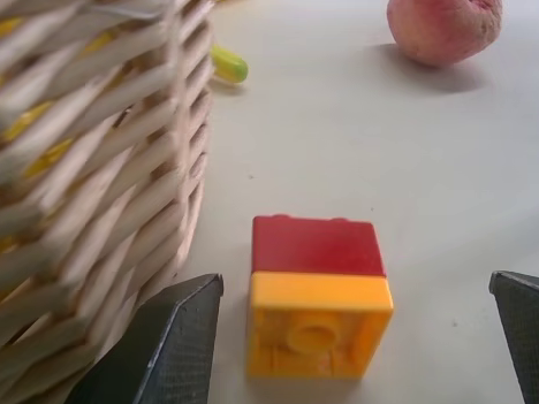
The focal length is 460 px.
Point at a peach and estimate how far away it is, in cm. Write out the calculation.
Pixel: (442, 17)
Opposite edges: (388, 21), (500, 21)
Apparent size = 500 - 388 = 112 px
Real size ~ 5.7 cm
Depth = focal length * real size / apparent size = 460 * 5.7 / 112 = 23.4 cm
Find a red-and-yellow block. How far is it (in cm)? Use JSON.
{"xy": [320, 294], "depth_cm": 10.1}
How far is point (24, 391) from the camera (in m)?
0.08
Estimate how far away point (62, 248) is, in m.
0.07
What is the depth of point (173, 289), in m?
0.09
